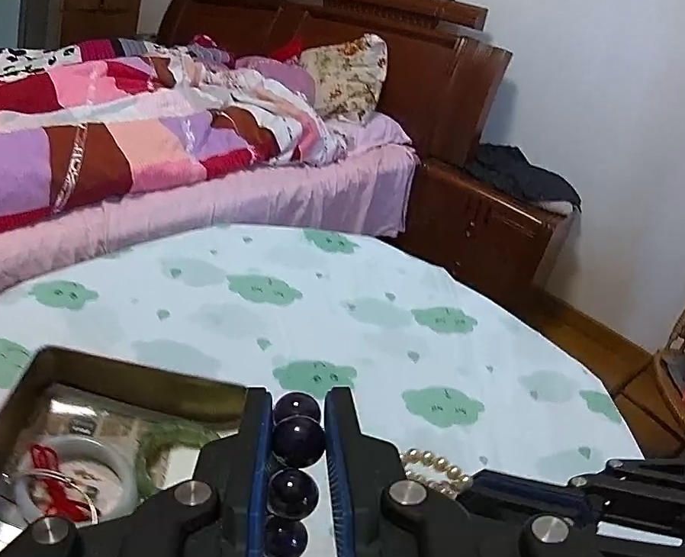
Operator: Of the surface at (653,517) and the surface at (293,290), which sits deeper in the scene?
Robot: The surface at (293,290)
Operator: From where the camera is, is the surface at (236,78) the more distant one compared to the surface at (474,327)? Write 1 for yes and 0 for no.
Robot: 1
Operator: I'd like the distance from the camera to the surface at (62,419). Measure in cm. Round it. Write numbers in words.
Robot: Twenty-six centimetres
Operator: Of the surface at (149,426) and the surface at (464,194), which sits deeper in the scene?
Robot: The surface at (464,194)
